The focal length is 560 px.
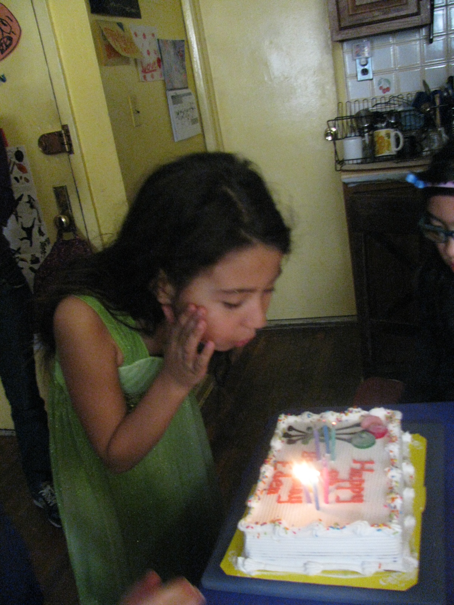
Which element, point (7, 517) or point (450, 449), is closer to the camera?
point (7, 517)

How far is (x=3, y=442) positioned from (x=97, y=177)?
4.56 feet

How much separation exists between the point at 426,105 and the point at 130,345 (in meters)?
1.88

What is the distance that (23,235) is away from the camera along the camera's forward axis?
2146 millimetres

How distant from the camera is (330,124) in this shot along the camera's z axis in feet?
9.44

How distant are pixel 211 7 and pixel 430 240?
2101 millimetres

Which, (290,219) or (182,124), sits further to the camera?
(182,124)

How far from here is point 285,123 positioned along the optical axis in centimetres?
296

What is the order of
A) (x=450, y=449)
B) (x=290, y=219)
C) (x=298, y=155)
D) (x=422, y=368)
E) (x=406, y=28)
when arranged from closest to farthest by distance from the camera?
(x=450, y=449), (x=290, y=219), (x=422, y=368), (x=406, y=28), (x=298, y=155)

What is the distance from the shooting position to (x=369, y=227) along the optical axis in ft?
7.30

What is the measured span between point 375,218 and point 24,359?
1.42 meters

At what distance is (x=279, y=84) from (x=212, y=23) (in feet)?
1.54

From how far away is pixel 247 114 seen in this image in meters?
3.00

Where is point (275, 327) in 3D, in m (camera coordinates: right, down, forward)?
(0.29, 0.15, 3.34)

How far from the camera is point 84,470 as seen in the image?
1.05 metres

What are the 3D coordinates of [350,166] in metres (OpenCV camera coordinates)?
(0.52, -0.57, 2.32)

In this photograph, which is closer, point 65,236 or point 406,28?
point 65,236

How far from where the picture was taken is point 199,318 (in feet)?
2.79

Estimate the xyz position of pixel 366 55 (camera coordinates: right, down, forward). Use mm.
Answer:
(675, -1195, 2688)

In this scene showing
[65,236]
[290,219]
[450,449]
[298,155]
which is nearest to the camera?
[450,449]

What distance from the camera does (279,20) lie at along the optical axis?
279 cm

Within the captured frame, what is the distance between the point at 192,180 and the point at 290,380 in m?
1.95

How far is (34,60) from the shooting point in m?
1.93
